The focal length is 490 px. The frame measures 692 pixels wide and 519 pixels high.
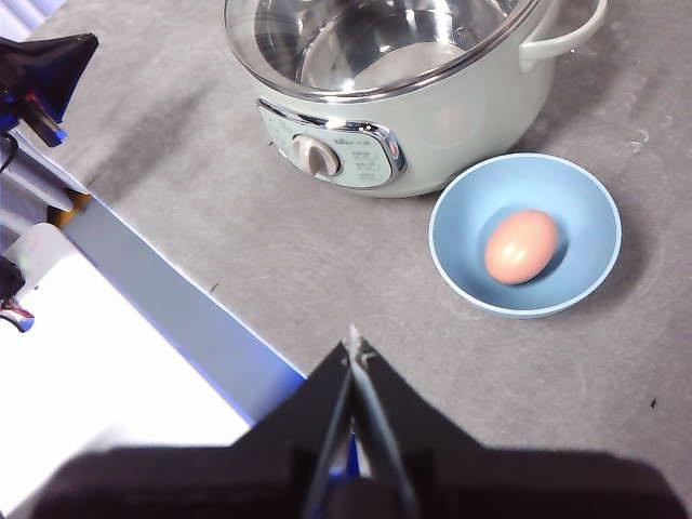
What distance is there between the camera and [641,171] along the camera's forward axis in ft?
1.25

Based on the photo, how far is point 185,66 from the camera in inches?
23.00

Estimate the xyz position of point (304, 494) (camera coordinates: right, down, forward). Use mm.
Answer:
(-7, 32, 67)

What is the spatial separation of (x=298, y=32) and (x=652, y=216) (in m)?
0.33

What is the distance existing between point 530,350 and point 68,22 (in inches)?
29.85

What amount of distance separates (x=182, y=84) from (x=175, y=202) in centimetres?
16.5

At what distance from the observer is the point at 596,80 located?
1.396ft

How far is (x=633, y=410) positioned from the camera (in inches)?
12.38

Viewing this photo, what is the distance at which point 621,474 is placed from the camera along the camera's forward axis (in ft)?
0.18

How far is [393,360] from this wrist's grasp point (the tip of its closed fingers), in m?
0.24

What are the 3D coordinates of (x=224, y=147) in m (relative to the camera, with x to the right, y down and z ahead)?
(-0.137, -0.116, 0.512)

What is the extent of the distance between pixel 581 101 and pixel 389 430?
419 millimetres

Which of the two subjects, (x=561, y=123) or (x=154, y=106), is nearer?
(x=561, y=123)

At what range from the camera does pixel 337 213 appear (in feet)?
1.44

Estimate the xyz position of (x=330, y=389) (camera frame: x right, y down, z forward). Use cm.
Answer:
(-0.5, 2.7, 10.0)

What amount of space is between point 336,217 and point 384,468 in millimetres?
360

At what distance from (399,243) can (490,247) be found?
0.08m

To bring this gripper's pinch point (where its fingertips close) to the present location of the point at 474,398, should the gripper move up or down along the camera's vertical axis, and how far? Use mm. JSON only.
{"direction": "down", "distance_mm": 73}

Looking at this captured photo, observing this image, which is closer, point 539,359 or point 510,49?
point 510,49

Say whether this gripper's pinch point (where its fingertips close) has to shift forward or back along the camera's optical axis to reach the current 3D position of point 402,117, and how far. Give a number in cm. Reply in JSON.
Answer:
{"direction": "forward", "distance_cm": 18.5}

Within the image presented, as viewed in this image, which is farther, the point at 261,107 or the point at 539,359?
the point at 261,107

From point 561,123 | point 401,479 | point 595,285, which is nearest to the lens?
point 401,479

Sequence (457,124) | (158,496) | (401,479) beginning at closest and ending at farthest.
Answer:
1. (158,496)
2. (401,479)
3. (457,124)

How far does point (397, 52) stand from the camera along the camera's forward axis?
18.88 inches

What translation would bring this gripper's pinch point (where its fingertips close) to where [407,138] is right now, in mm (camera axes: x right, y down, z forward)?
(36, -108, 201)

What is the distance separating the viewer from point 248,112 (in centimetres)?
52.3

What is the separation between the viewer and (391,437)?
82 mm
